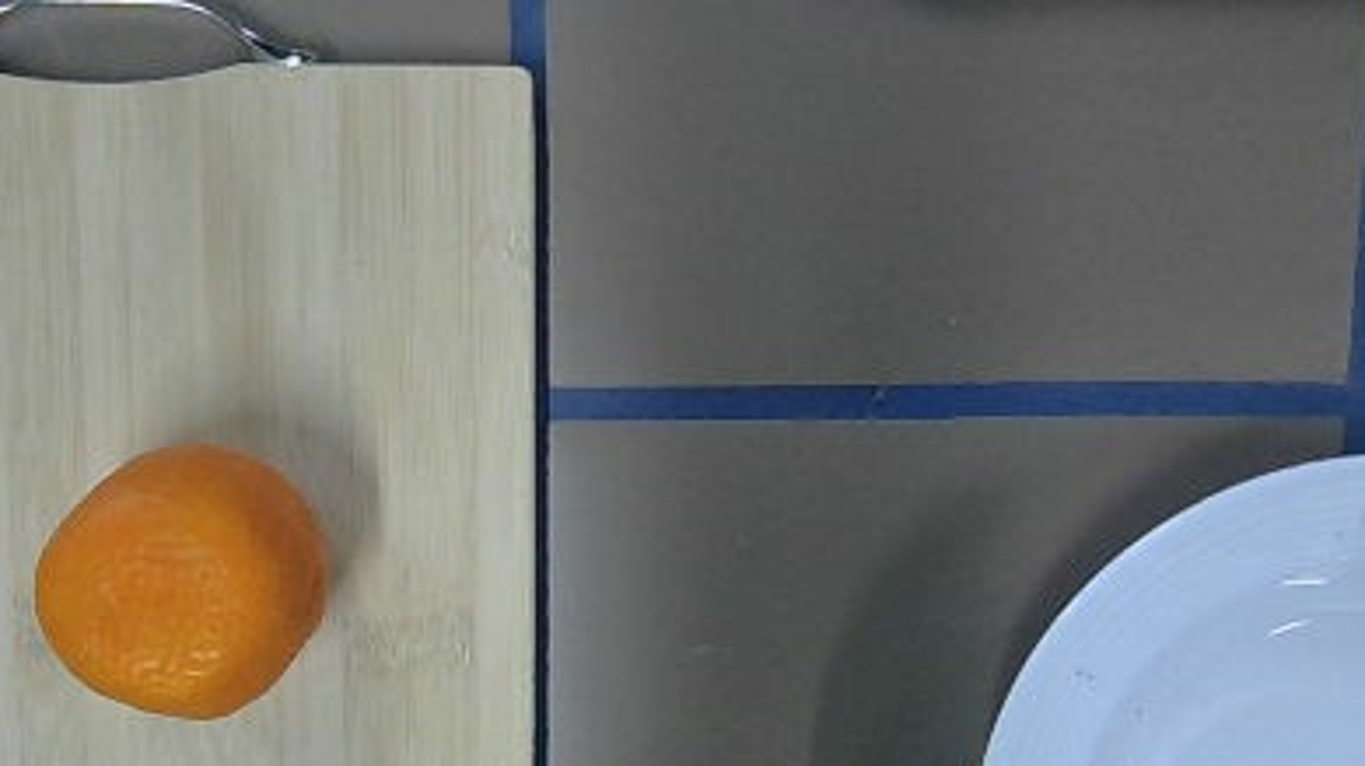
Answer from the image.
width of the orange at column 180, row 582 in scene: 7.4cm
camera depth of the round plate at column 1345, row 739: 48.4cm
